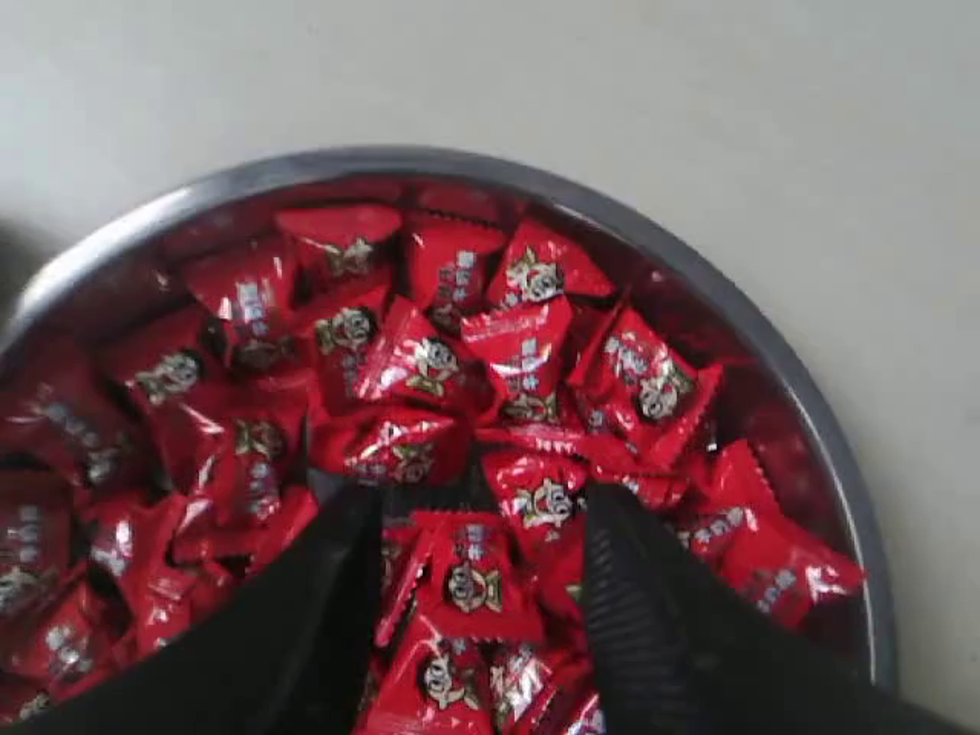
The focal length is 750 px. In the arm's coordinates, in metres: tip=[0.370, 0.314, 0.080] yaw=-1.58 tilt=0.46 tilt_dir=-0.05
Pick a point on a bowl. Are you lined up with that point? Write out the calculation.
Bowl: at (103, 287)
Spot straight below the gripper: (474, 487)
Offset right in the image: about -0.089 m
Offset up in the image: about 0.048 m
Image right, in the arm's axes = (cos(yaw), sin(yaw)) = (cos(-1.58), sin(-1.58)) = (-0.009, -1.000)
Image up, in the arm's axes = (-sin(yaw), cos(yaw)) = (1.000, -0.009)
Move = offset right * image right + offset up * image up = -0.089 * (-0.009, -1.000) + 0.048 * (1.000, -0.009) = (0.049, 0.089) m
Target = tip + move = (0.370, 0.314) + (0.049, 0.089) = (0.419, 0.403) m
Length of the move = sqrt(0.049^2 + 0.089^2) = 0.102 m
Lined up (within 0.02 m)? 0.102 >= 0.02, so no
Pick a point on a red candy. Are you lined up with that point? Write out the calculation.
Red candy: at (339, 241)
Spot straight below the gripper: (474, 487)
Offset right in the image: about -0.035 m
Offset up in the image: about 0.062 m
Image right, in the arm's axes = (cos(yaw), sin(yaw)) = (cos(-1.58), sin(-1.58)) = (-0.009, -1.000)
Image up, in the arm's axes = (-sin(yaw), cos(yaw)) = (1.000, -0.009)
Move = offset right * image right + offset up * image up = -0.035 * (-0.009, -1.000) + 0.062 * (1.000, -0.009) = (0.062, 0.034) m
Target = tip + move = (0.370, 0.314) + (0.062, 0.034) = (0.432, 0.348) m
Length of the move = sqrt(0.062^2 + 0.034^2) = 0.071 m
Lined up (within 0.02 m)? 0.071 >= 0.02, so no
